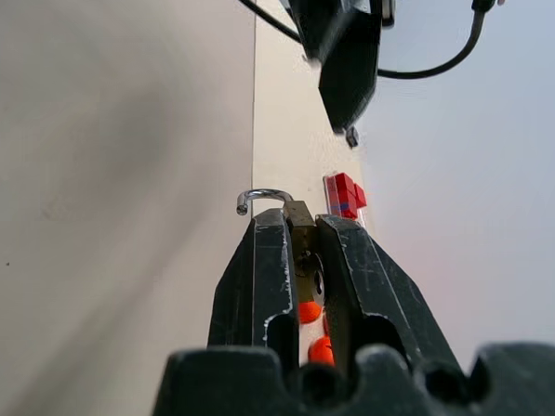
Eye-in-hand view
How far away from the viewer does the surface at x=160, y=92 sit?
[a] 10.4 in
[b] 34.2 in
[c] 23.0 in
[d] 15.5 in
a

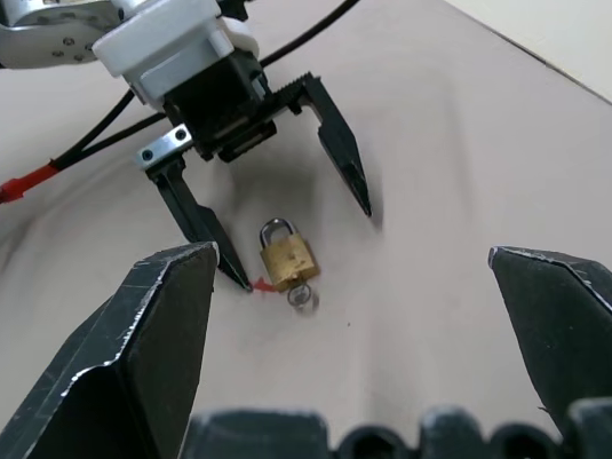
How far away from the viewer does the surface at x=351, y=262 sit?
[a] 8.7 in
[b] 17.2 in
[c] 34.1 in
a

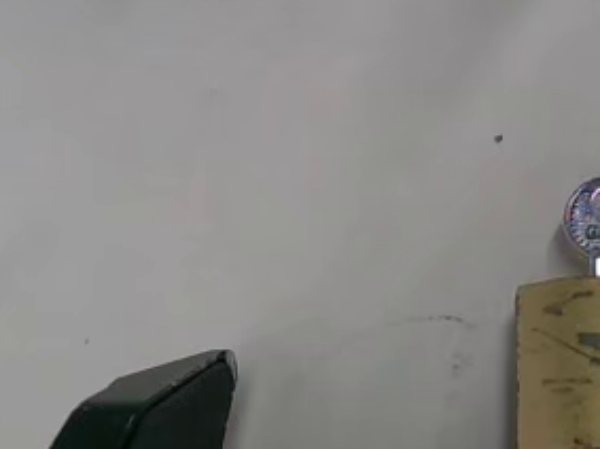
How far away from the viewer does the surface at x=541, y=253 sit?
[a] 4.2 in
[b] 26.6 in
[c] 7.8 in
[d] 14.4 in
a

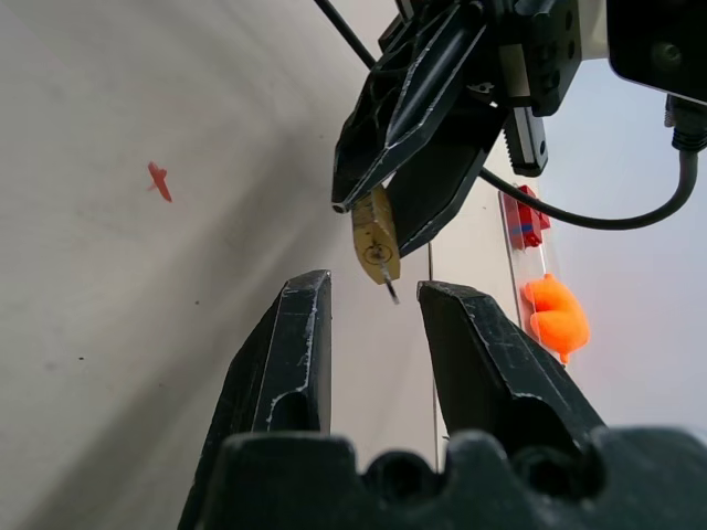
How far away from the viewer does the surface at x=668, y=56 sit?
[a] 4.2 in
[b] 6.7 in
a

